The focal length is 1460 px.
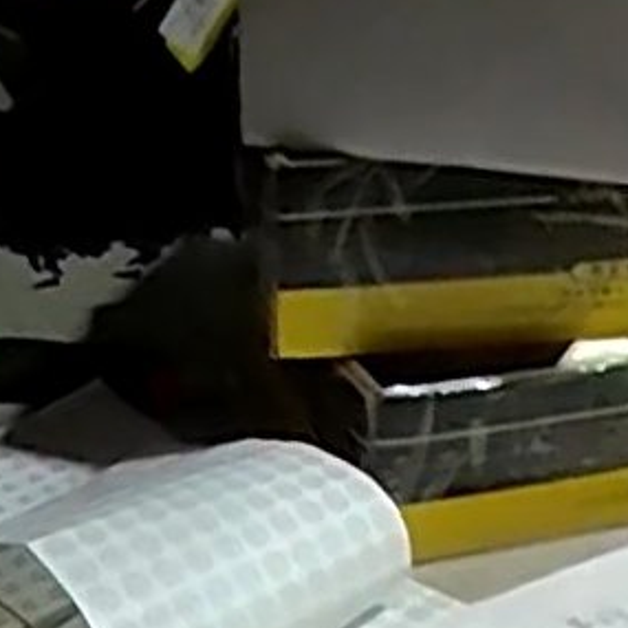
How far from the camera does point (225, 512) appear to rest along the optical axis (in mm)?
465

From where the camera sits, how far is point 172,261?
780 millimetres

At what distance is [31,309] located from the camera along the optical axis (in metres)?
0.729

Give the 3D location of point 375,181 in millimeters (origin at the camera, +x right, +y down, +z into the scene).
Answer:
(20, -44, 496)

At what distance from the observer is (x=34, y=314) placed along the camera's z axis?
725 mm

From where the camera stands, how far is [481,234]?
0.509 meters

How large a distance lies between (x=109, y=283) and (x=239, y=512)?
0.308 meters

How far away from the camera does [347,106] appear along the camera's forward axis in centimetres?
48.8

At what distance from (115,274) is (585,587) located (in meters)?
0.334

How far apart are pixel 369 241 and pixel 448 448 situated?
0.079 meters

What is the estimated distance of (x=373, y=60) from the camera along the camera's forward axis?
0.478m

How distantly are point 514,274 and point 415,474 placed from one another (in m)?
0.078

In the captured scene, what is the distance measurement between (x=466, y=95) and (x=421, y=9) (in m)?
0.032

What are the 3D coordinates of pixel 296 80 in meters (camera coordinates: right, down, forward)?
(-0.006, -0.076, 0.486)

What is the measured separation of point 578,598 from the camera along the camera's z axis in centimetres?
51.3

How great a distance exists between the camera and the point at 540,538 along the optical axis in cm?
54.7

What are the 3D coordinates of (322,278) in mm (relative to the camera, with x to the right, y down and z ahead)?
(3, -12, 514)
